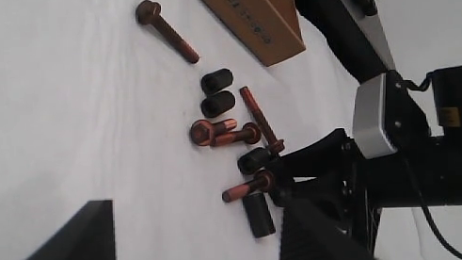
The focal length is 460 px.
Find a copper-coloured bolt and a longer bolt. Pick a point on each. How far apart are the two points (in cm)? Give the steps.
Copper-coloured bolt: pixel (149, 9), depth ≈ 34.2 cm
Longer bolt: pixel (274, 144), depth ≈ 45.3 cm
Gap across the image ≈ 15.5 cm
Depth gap = 45.3 − 34.2 = 11.1 cm
Straight-line distance = √(gap across the image² + depth gap²) = √(15.5² + 11.1²) = 19.1 cm
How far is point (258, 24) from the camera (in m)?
0.484
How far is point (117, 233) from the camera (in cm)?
25.7
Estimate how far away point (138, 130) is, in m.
0.305
